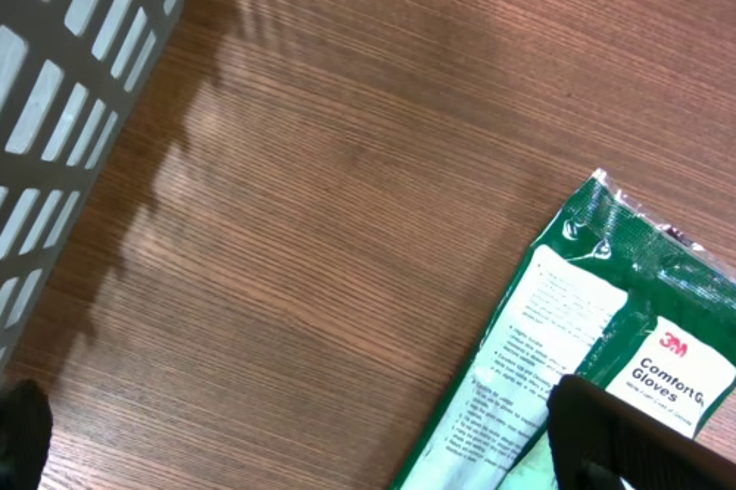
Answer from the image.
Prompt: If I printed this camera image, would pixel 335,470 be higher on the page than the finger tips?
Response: No.

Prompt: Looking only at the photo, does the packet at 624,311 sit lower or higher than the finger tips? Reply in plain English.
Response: In the photo, the packet at 624,311 appears higher than the finger tips.

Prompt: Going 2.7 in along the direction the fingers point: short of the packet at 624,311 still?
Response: Yes

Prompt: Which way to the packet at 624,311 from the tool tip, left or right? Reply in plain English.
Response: For alignment with the packet at 624,311, the direction of travel is right.

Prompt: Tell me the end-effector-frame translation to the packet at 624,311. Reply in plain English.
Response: The fingertips will meet the packet at 624,311 after a gripper-frame move of 6.6 in right, 2.8 in down and 5.2 in forward.

